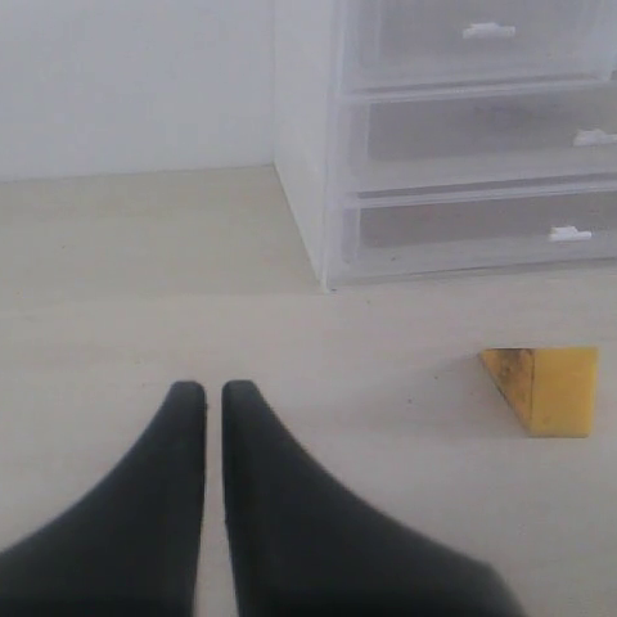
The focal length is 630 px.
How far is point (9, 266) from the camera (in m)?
0.529
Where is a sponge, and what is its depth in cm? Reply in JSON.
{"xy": [546, 388], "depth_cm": 33.7}
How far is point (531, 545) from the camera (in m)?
0.294
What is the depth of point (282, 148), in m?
0.607
